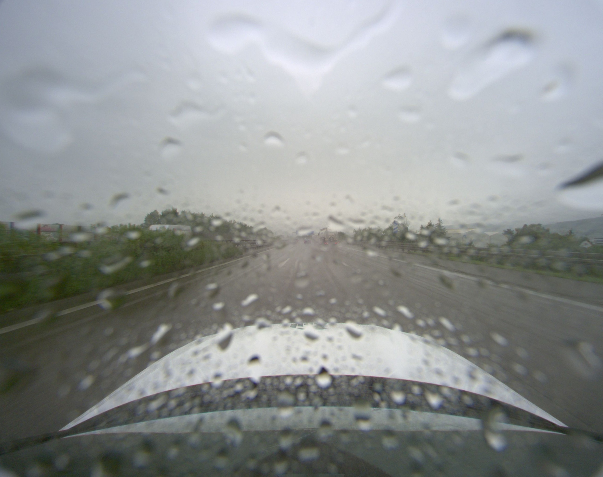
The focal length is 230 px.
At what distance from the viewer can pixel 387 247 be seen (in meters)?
29.1

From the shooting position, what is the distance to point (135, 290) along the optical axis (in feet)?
22.9

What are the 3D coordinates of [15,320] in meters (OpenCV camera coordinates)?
(-6.13, 1.74, 4.76)

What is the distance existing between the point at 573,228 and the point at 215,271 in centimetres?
2501

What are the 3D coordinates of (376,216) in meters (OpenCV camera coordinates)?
(9.20, -2.69, 29.28)

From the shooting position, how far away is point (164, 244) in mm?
10621

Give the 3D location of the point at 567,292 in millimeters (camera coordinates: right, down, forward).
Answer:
(6857, 1439, 5913)

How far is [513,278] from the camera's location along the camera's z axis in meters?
7.97

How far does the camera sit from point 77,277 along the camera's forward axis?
20.9 ft

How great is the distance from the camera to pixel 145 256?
9.52 metres

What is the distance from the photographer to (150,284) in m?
9.16

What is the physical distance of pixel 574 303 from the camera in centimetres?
501

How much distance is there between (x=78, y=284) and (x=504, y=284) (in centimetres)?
1255

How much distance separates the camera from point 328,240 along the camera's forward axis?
41763mm

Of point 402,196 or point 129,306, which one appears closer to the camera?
point 129,306

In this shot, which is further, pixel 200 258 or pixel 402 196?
pixel 402 196

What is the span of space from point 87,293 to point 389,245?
28.2 m

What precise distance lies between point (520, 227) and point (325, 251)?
5578 centimetres

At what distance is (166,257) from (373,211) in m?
24.9

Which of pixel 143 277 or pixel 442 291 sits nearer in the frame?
pixel 442 291

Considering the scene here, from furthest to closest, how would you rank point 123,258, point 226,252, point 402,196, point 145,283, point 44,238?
point 402,196, point 226,252, point 145,283, point 123,258, point 44,238

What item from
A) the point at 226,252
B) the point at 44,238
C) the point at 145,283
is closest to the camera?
the point at 44,238

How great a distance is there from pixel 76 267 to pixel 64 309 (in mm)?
1277
